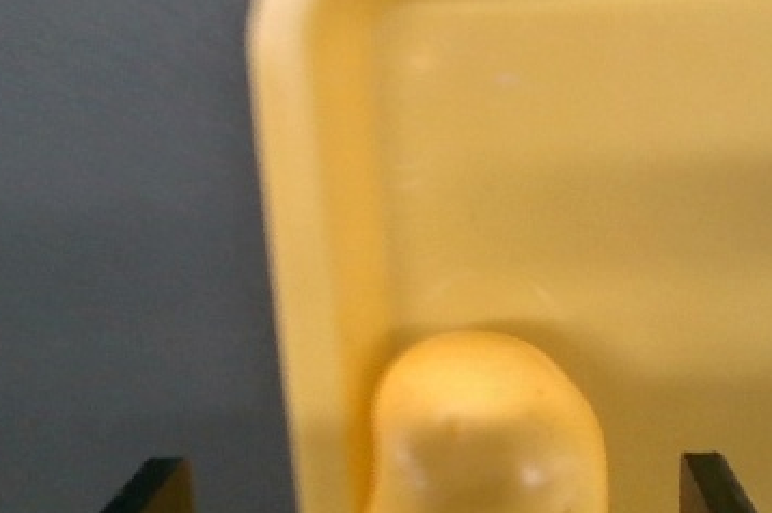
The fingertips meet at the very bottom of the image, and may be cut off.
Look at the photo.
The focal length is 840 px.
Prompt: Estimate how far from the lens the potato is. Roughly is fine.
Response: 20 centimeters

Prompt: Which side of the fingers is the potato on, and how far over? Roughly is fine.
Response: 1 centimeter to the right

